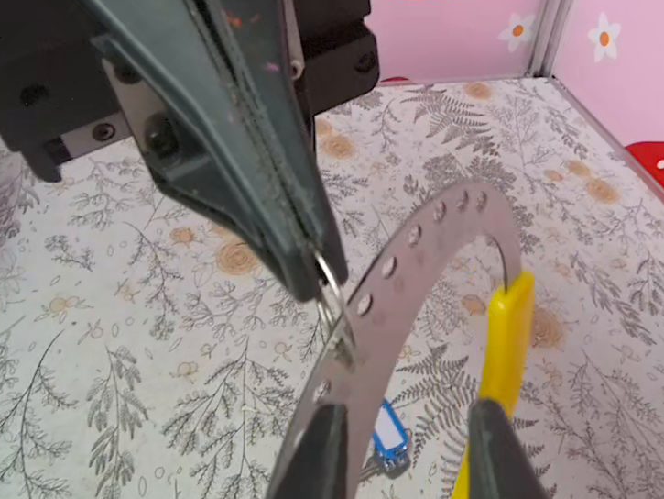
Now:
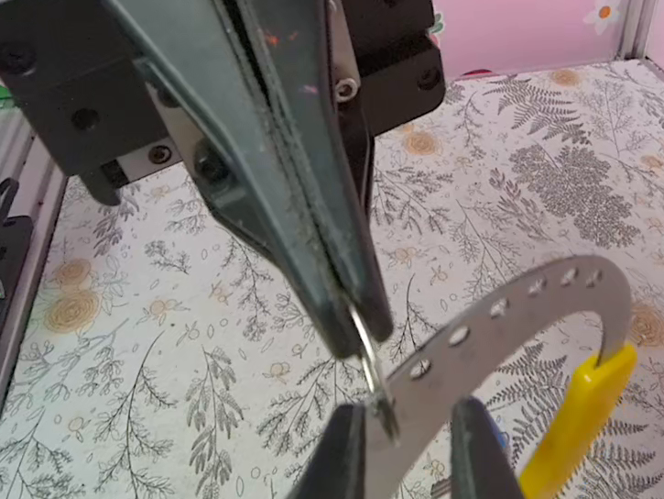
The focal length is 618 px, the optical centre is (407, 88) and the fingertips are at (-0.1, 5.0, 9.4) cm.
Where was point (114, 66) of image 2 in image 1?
[70, 43]
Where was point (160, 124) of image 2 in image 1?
[113, 100]
